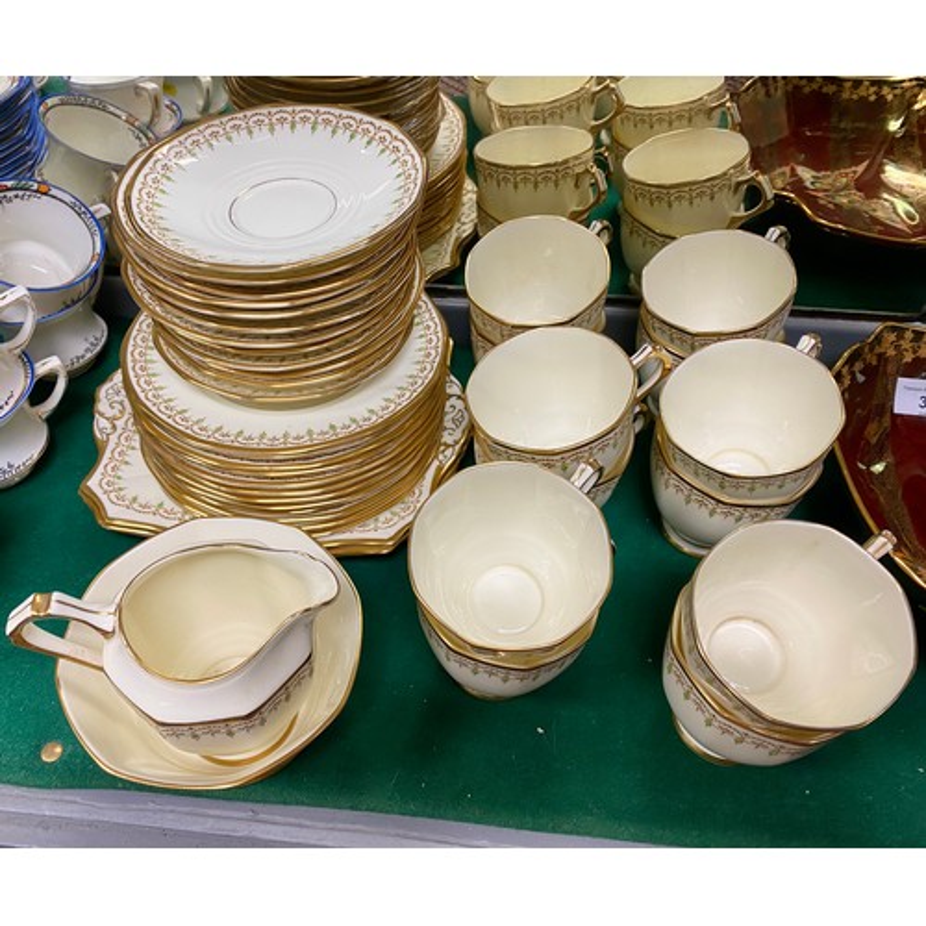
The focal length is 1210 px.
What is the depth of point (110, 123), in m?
0.735
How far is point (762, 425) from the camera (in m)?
0.614
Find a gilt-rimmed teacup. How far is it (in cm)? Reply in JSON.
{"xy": [510, 575], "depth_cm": 56.1}
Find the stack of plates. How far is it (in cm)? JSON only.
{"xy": [293, 443], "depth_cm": 52.5}
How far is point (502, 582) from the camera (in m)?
0.559
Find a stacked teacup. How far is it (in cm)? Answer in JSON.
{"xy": [786, 643], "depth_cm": 53.5}
